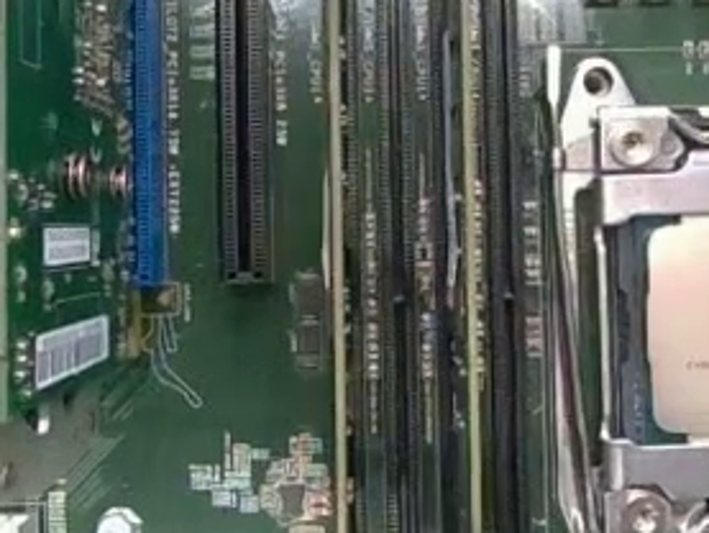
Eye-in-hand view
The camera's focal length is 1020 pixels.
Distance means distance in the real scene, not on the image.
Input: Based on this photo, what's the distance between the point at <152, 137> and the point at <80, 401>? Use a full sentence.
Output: The Euclidean distance from the point at <152, 137> to the point at <80, 401> measures 2.1 in.
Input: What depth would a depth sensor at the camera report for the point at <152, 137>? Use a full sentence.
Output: Measured from the camera, the point at <152, 137> is 7.5 in away.
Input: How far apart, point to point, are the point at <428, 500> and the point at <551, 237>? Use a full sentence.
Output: The actual distance between the point at <428, 500> and the point at <551, 237> is close to 2.2 in.
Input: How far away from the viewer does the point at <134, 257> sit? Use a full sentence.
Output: The image puts the point at <134, 257> at a depth of 7.3 in.
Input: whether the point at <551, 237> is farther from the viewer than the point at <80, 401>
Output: yes
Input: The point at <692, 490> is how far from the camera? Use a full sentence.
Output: The range from the camera to the point at <692, 490> is 7.4 in.
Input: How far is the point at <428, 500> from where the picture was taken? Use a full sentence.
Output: Along the camera's viewing axis, the point at <428, 500> is 7.6 in out.
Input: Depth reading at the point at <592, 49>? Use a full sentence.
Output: The camera depth at the point at <592, 49> is 7.6 in.
